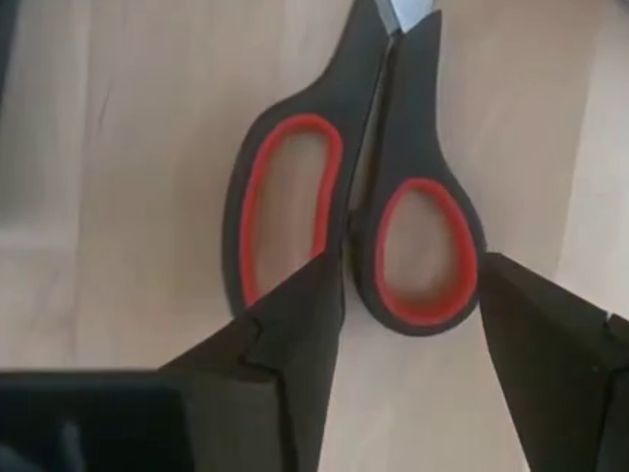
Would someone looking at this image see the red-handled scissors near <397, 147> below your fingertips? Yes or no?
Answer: No.
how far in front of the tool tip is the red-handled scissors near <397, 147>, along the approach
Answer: Roughly 3 centimetres.
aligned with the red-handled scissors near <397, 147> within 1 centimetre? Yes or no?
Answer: No.
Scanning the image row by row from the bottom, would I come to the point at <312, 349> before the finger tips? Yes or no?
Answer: Yes.
